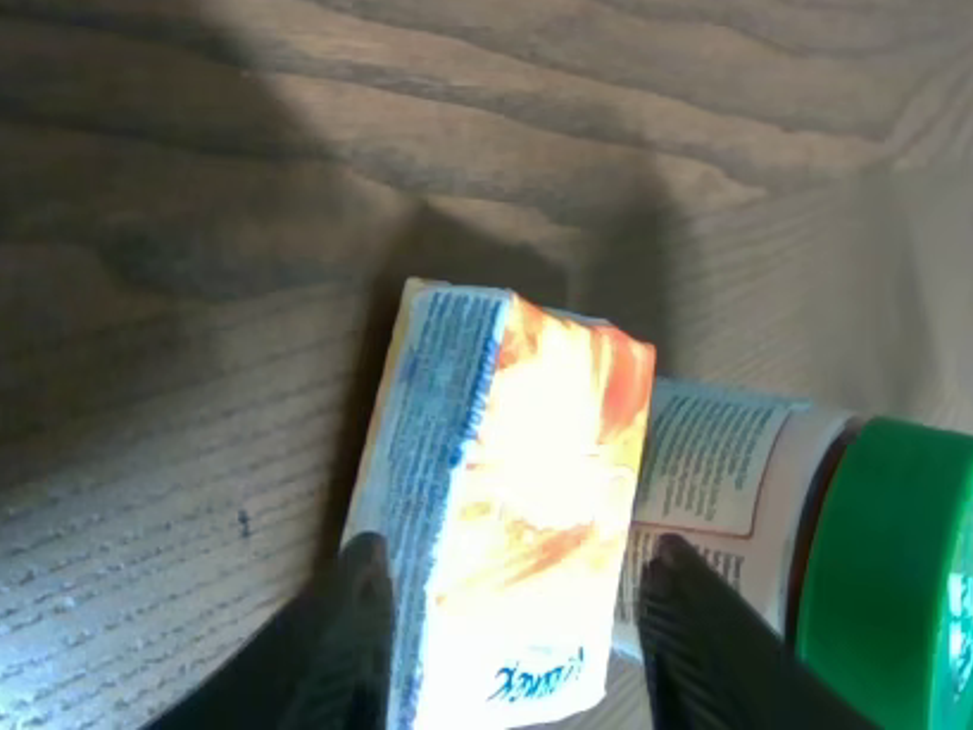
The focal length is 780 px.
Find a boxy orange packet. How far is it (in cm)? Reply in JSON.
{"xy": [500, 457], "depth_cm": 11.8}
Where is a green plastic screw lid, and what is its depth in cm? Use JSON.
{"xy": [898, 624], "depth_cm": 12.4}
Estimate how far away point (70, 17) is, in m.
0.10
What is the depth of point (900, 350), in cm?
39.1
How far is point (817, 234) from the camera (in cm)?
29.2
